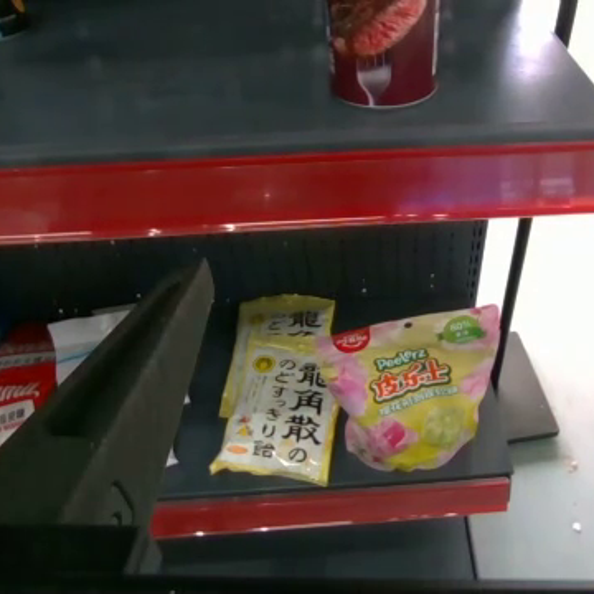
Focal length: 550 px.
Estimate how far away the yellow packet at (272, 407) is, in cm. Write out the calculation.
Physical size ≈ 12.1 cm
Endpoints: (236, 402), (336, 417)
Size in pixels = sqrt((336 - 236)^2 + (417 - 402)^2) = 101 px
Distance from the camera = focal length * physical size / size in pixels = 550 * 12.1 / 101 = 65.9 cm
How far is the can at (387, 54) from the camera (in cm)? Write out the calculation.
Physical size ≈ 6.1 cm
Endpoints: (330, 54), (436, 54)
Size in pixels = 436 - 330 = 106 px
Distance from the camera = focal length * physical size / size in pixels = 550 * 6.1 / 106 = 31.7 cm
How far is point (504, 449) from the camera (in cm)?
64.7
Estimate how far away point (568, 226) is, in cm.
179.4
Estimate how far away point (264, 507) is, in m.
0.607
